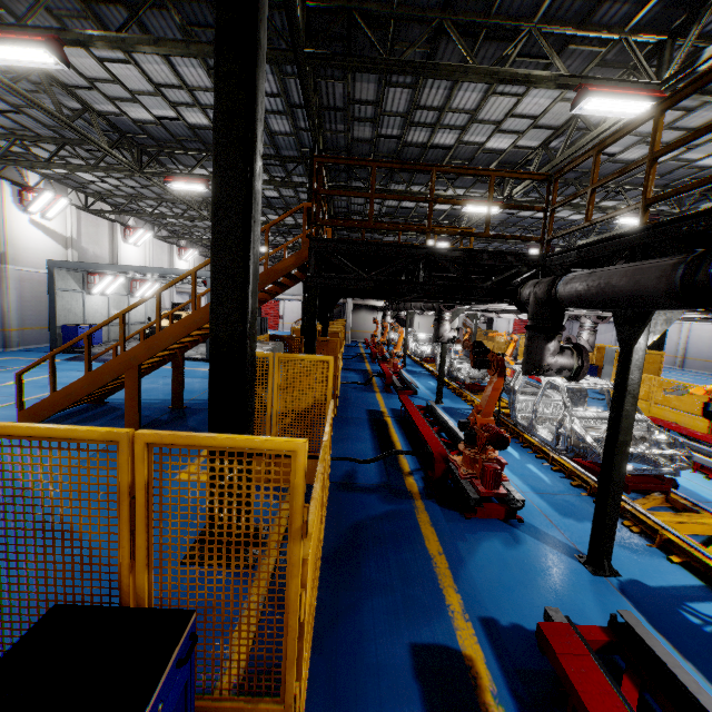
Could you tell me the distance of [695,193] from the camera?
14539 mm

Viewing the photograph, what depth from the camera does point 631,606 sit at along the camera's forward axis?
3.92 m

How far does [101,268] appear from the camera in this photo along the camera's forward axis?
56.9ft

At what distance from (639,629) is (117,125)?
1844 centimetres

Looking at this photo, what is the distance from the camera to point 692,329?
30031 mm

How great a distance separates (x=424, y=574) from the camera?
420cm

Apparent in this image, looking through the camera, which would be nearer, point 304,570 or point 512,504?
point 304,570

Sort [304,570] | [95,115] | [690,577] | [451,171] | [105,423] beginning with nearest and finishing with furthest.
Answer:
[304,570] < [690,577] < [451,171] < [105,423] < [95,115]

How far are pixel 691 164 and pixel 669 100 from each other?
13244mm

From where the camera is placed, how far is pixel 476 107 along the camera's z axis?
10414 millimetres

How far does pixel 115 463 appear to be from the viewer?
254 inches

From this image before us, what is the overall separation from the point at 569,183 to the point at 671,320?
1395cm

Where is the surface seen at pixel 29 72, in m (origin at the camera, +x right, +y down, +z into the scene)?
(-8.72, -7.56, 9.51)

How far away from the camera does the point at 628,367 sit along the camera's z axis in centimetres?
414

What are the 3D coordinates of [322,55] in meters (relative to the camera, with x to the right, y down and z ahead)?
(-0.69, -6.15, 7.27)

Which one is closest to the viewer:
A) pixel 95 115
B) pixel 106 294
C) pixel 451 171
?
pixel 451 171

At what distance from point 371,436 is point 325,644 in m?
5.61

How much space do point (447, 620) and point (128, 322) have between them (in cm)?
2594

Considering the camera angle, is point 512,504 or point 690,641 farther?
point 512,504

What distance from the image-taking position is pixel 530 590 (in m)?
4.06

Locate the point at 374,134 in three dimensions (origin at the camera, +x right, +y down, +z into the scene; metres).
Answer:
(0.64, -7.71, 12.37)

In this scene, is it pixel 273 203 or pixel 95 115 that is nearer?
pixel 95 115

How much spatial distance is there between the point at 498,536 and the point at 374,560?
1908 mm
